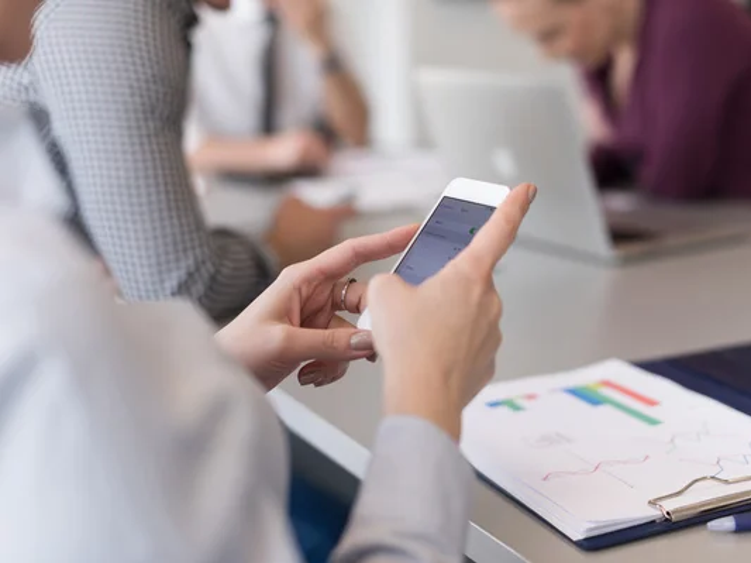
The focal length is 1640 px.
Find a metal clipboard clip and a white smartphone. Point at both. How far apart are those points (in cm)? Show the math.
Metal clipboard clip: at (720, 500), depth ≈ 98.6 cm
White smartphone: at (445, 230), depth ≈ 99.3 cm
Gap across the image ≈ 23.1 cm
Depth gap = 99.3 − 98.6 = 0.7 cm
Total distance = √(gap across the image² + depth gap²) = √(23.1² + 0.7²) = 23.1 cm
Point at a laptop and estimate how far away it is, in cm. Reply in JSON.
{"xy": [547, 161], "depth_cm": 165.2}
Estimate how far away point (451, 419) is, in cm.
87.4
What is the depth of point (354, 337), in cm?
98.3
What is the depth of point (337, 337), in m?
0.995
